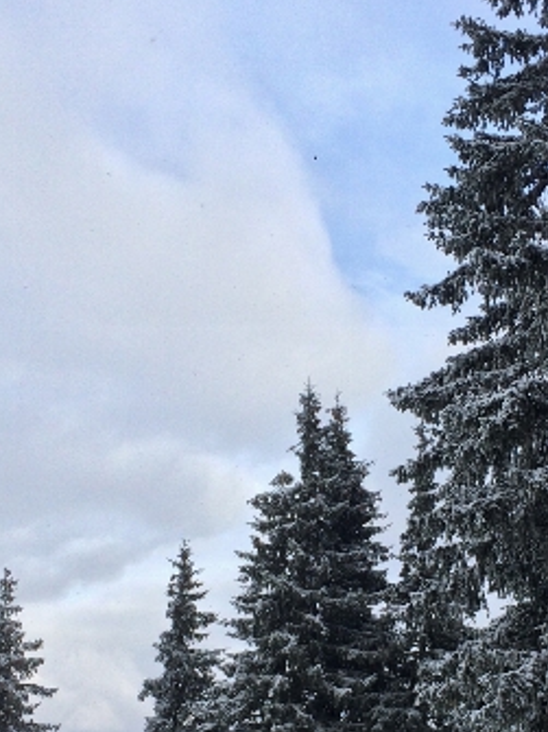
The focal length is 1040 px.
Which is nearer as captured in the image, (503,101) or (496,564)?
(496,564)

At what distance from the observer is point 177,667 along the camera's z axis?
29538mm

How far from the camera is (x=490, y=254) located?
42.3 feet

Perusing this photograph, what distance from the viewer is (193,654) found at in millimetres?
29759

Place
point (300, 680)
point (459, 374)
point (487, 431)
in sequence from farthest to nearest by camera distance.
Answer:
point (300, 680) > point (459, 374) > point (487, 431)

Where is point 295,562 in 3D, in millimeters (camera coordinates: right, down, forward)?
(528, 4773, 25059)

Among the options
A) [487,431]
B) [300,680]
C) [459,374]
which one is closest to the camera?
[487,431]

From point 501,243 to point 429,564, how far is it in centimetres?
444

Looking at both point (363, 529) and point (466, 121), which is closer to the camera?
point (466, 121)

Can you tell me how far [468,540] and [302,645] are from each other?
39.7 ft

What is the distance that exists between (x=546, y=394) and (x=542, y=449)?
90 centimetres

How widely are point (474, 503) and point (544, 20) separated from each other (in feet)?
24.9

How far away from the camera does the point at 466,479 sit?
12939 millimetres

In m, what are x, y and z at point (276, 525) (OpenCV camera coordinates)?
(0.06, 3.94, 25.62)

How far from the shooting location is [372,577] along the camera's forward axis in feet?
86.5

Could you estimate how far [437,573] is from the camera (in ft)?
43.1

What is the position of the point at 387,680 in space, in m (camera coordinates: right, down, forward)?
(2.74, 7.60, 24.49)

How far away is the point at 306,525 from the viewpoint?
25.4 metres

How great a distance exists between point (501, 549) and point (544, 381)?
217 centimetres

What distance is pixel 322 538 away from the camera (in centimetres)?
2630

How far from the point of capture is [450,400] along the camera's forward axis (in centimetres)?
1446

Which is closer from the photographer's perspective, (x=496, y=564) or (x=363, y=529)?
(x=496, y=564)

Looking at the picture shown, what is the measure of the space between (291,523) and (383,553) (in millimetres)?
2756
